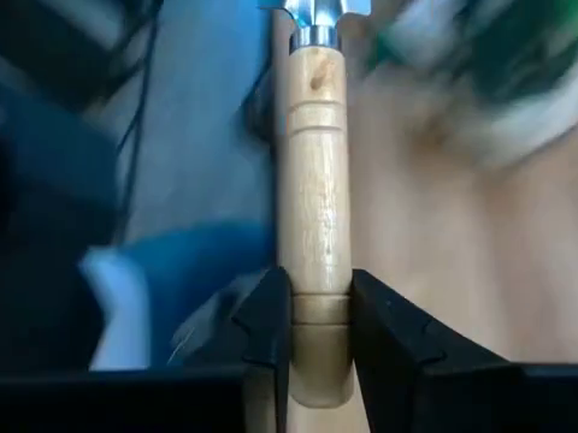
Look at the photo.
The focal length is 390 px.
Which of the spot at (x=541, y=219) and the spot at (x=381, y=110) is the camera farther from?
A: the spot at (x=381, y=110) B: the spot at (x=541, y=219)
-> A
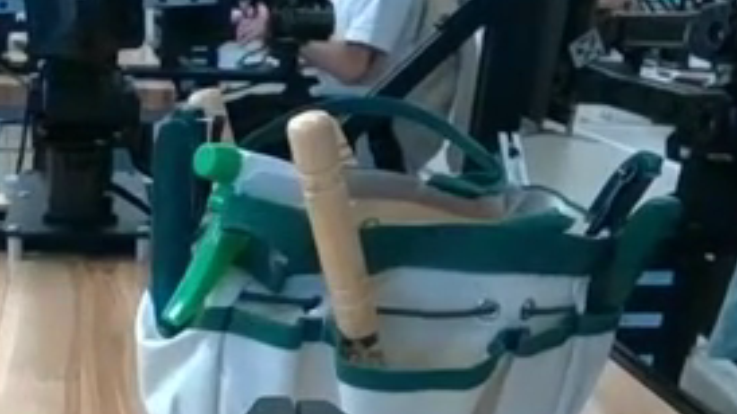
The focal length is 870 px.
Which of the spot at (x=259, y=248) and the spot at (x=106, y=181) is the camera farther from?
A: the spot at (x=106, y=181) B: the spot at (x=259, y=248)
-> A
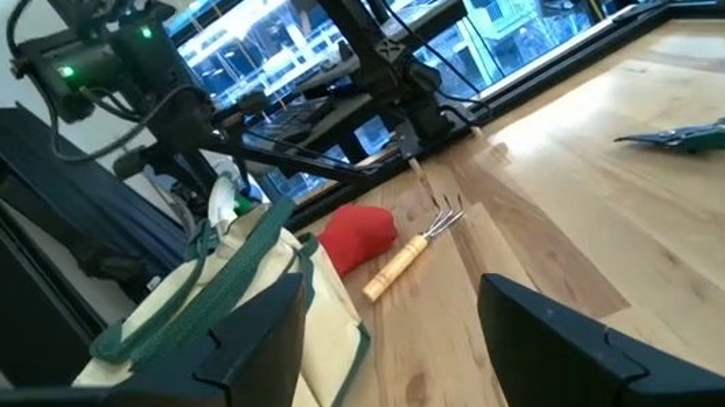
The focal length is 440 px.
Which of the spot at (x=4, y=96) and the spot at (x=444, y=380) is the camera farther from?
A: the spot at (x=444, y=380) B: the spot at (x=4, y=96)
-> B
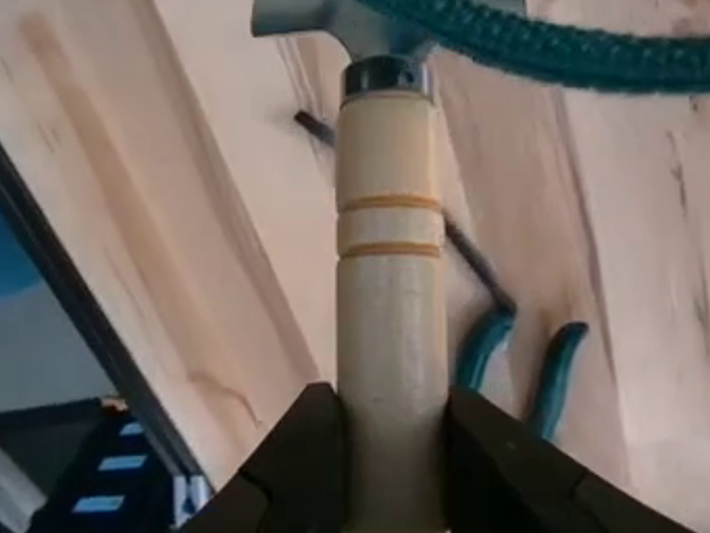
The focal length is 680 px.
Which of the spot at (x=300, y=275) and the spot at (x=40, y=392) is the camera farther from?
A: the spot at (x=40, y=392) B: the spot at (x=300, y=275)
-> A
